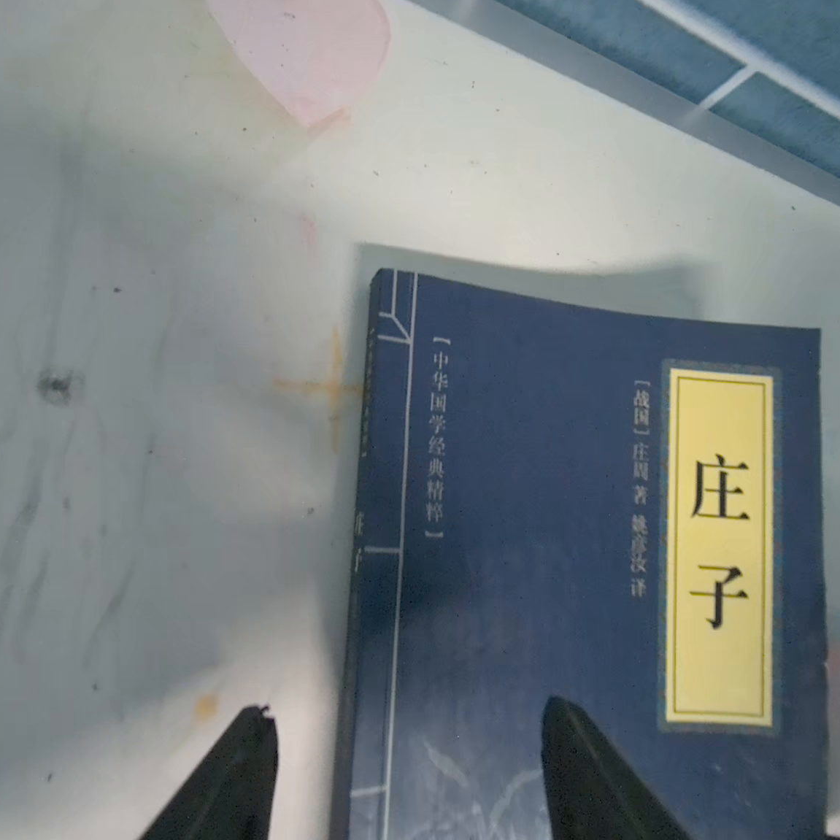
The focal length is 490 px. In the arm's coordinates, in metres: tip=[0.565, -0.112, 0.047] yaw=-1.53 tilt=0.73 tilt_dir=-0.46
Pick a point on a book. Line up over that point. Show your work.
Book: at (587, 540)
Where the gripper would land: (373, 677)
Offset right in the image: about 0.056 m
Offset up in the image: about 0.028 m
Image right, in the arm's axes = (cos(yaw), sin(yaw)) = (cos(-1.53), sin(-1.53)) = (0.041, -0.999)
Image up, in the arm's axes = (-sin(yaw), cos(yaw)) = (0.999, 0.041)
Move = offset right * image right + offset up * image up = 0.056 * (0.041, -0.999) + 0.028 * (0.999, 0.041) = (0.030, -0.055) m
New position = tip + move = (0.565, -0.112) + (0.030, -0.055) = (0.595, -0.167) m
Length of the move = sqrt(0.030^2 + (-0.055)^2) = 0.063 m
Lined up before moving (within 0.02 m)? 0.063 >= 0.02, so no
